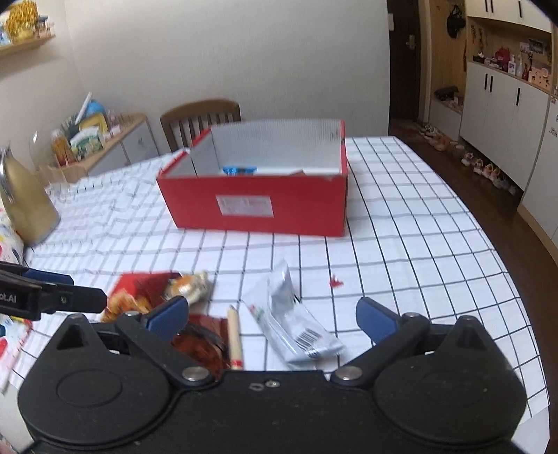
> I'm trying to figure out if the beige stick snack near 234,339 or the wooden chair near 202,119 is closer to the camera. Which?
The beige stick snack.
> I'm trying to figure out if the silver-white pouch near 293,328 or the red box near 258,206 is closer to the camera. Which?
The silver-white pouch.
> I'm trying to figure out if the spot at pixel 134,266 or the small red scrap near 336,281 is closer to the camera. Which?
The small red scrap near 336,281.
> I'm trying to figure out if the spot at pixel 284,299 or the spot at pixel 406,256 is closer to the camera. Which?
The spot at pixel 284,299.
> I'm trying to figure out if the spot at pixel 291,66 or the spot at pixel 393,65 is closer to the camera. Which?
The spot at pixel 291,66.
